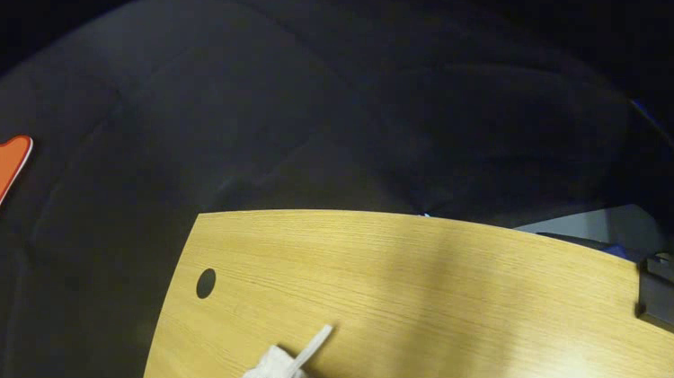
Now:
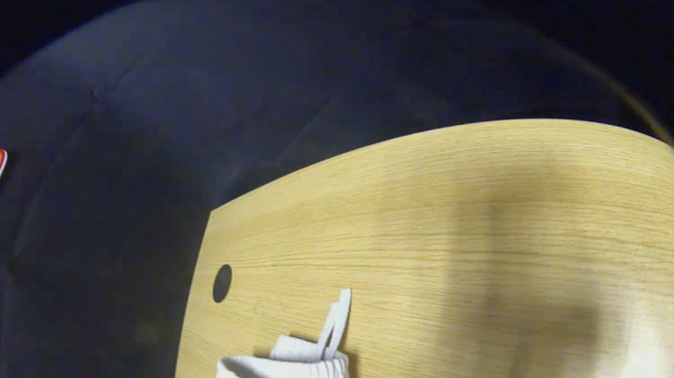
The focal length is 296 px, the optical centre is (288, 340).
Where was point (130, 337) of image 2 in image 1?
[126, 321]
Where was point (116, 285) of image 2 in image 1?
[120, 271]
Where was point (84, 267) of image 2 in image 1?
[94, 251]
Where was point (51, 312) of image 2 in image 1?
[55, 293]
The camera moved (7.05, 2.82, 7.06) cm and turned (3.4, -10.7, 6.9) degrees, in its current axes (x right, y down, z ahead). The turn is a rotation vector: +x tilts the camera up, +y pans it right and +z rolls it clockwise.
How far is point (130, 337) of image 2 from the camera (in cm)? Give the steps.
Match in image 1: (126, 321)
Lens distortion: too large to triangulate
Depth ≈ 46.4 cm
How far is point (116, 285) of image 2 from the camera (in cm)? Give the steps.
Match in image 1: (120, 271)
Lens distortion: too large to triangulate
Depth ≈ 42.3 cm
